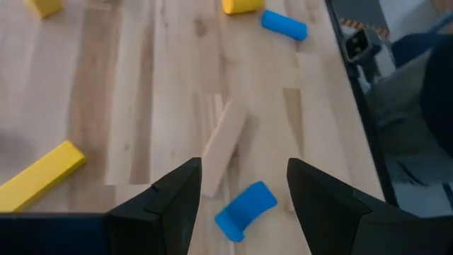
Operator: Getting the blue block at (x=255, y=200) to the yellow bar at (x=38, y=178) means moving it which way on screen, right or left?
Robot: Left.
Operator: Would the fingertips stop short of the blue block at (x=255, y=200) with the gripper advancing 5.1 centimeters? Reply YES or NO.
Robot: YES.
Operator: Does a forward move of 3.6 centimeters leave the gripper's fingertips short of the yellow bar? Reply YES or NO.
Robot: YES.
